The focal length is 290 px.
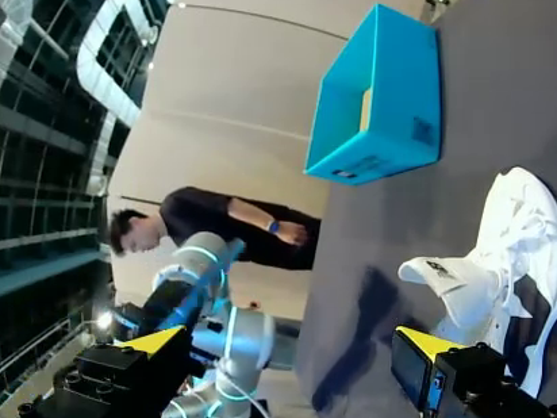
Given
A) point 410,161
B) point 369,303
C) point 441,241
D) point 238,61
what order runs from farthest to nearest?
1. point 238,61
2. point 369,303
3. point 410,161
4. point 441,241

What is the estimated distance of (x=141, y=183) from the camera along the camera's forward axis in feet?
5.294

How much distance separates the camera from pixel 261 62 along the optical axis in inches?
69.71

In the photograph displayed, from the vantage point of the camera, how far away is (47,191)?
13.962 feet

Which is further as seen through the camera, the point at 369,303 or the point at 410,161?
the point at 369,303

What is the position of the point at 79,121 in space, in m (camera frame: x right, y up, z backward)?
(-4.155, 1.896, -4.670)

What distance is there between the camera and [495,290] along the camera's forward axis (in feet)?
0.541

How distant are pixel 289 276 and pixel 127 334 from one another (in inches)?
64.48

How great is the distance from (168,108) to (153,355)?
196.9cm

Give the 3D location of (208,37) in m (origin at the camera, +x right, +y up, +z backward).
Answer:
(-0.491, 1.194, -1.677)

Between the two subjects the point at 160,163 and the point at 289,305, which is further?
the point at 289,305

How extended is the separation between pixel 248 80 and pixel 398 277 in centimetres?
170.6

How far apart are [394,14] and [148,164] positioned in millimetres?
1609

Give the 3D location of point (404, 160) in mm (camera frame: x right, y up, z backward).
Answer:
(220, 88, -461)

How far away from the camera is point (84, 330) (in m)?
5.467

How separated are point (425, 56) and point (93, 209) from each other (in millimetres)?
7301

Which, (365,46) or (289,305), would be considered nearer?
(365,46)

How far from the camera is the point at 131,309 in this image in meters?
0.286

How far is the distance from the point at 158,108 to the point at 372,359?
74.78 inches

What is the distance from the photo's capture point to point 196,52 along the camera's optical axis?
5.560 ft

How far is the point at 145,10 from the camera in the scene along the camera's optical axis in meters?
4.714

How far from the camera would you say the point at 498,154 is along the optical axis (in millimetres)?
285

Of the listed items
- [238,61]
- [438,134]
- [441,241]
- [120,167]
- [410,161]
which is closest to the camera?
[441,241]
